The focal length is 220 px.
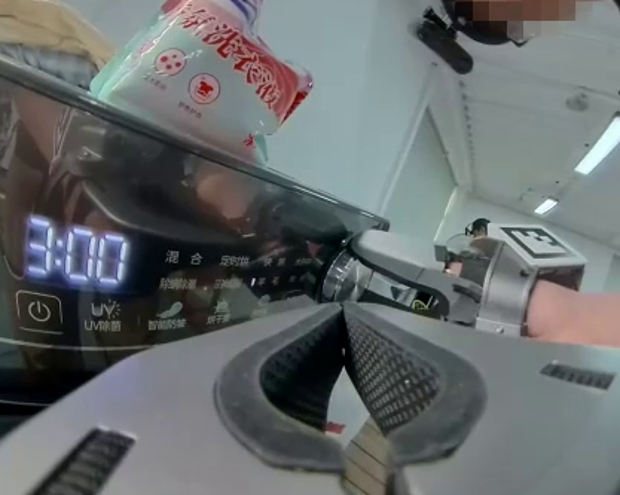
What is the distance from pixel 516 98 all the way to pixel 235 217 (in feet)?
9.372

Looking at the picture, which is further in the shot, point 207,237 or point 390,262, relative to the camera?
point 390,262

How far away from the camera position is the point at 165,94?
12.3cm

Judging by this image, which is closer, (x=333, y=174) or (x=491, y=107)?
(x=333, y=174)

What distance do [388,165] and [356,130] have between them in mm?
573

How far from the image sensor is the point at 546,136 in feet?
5.111

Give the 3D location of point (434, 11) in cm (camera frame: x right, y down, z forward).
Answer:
(91.6, -176.2, 92.8)

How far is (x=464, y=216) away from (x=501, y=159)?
2.055 meters

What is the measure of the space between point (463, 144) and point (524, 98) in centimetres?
128.3

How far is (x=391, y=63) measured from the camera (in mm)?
1081

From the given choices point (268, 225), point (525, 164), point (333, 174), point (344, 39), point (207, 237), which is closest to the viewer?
point (207, 237)

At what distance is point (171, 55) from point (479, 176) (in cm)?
530.0

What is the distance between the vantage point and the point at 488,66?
120.2 cm

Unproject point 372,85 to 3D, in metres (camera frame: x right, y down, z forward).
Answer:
(0.362, -0.971, 1.082)

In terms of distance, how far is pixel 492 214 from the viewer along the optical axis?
4.173m

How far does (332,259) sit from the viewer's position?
17.5 centimetres

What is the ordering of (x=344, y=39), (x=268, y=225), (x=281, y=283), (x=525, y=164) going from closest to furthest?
(x=268, y=225) → (x=281, y=283) → (x=344, y=39) → (x=525, y=164)

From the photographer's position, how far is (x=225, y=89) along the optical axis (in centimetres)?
14.0

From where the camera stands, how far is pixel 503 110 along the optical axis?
64.93 inches

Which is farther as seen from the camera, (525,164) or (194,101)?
(525,164)

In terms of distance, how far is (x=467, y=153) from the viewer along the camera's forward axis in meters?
2.895

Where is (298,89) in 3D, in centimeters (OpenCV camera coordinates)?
(-1.8, -17.9, 21.7)

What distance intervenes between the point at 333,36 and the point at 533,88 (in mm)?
2048
